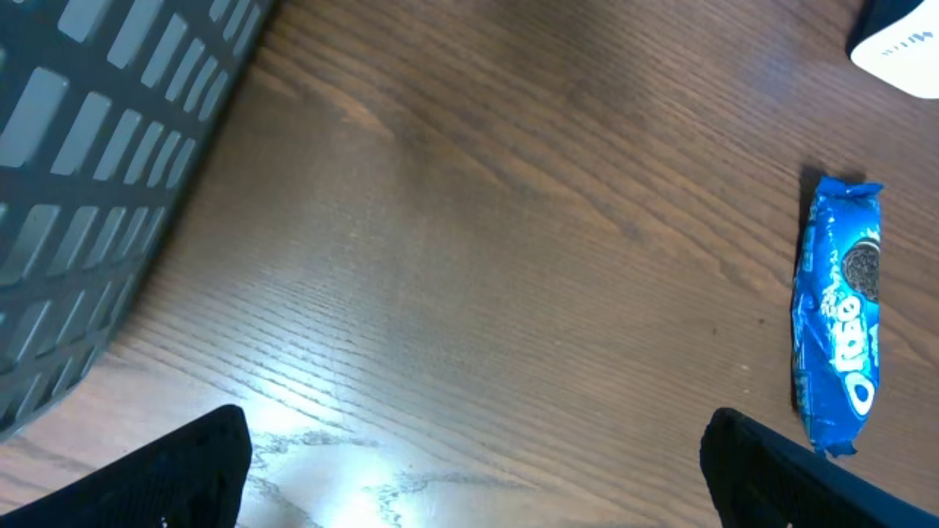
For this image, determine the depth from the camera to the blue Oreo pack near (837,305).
33.0 cm.
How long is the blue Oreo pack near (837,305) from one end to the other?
20.2 cm.
